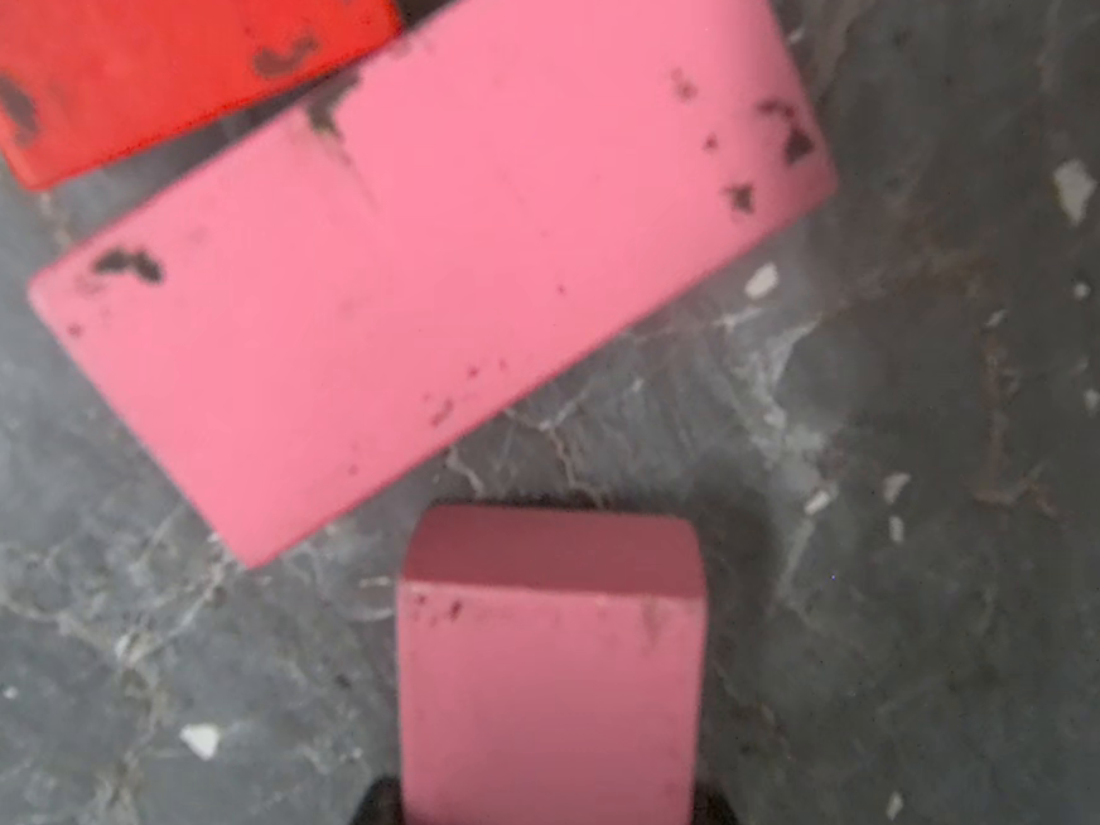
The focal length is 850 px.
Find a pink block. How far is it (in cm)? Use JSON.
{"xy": [574, 145], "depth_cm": 7.1}
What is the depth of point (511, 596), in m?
0.08
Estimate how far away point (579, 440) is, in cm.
9.4
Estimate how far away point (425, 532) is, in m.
0.09
